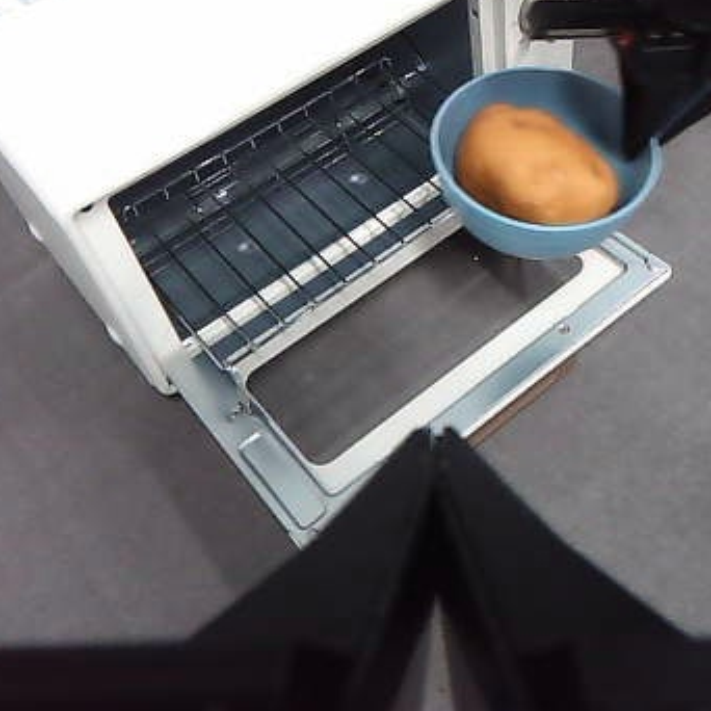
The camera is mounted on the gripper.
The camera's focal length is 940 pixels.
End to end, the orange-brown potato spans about 3.8 inches.
